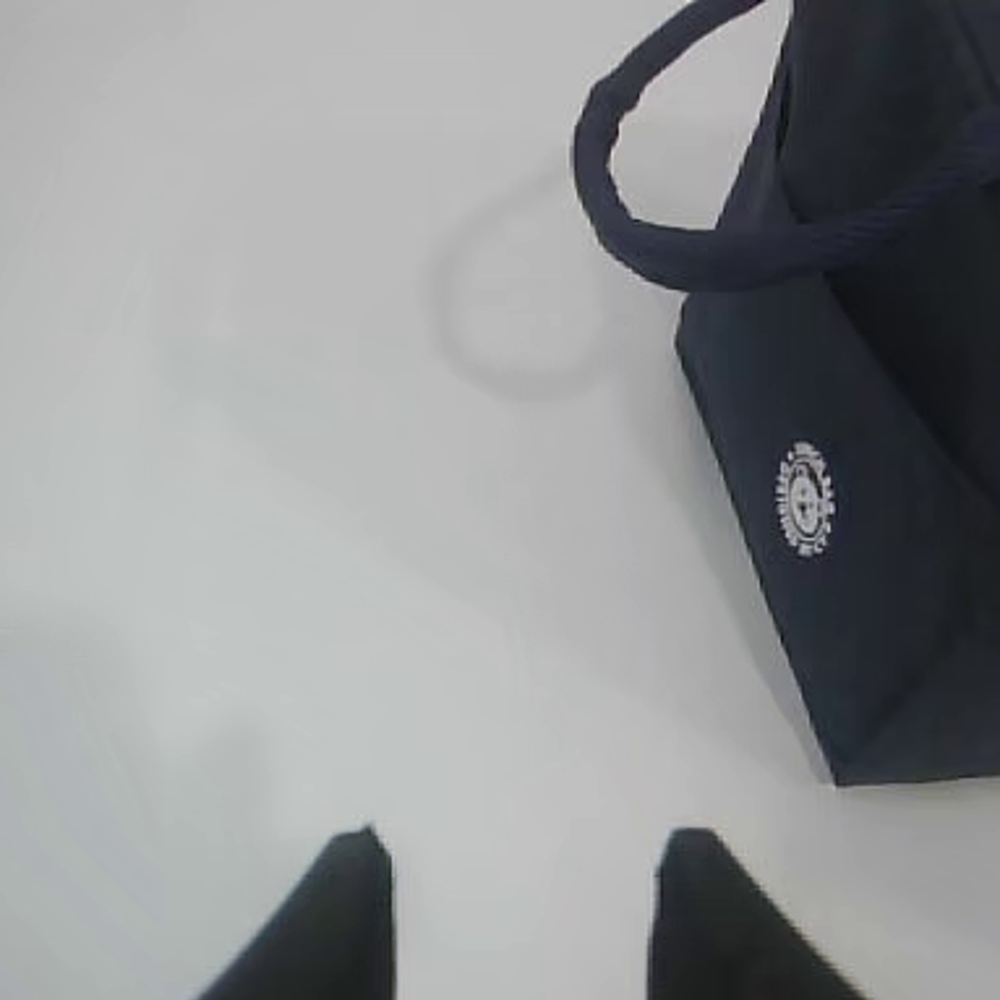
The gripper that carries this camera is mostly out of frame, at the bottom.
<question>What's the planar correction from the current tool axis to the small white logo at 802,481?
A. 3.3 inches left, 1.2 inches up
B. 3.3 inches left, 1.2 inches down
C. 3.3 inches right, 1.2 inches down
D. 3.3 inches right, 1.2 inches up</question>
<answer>C</answer>
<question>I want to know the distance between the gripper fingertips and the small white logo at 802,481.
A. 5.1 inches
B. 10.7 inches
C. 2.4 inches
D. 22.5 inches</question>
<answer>B</answer>
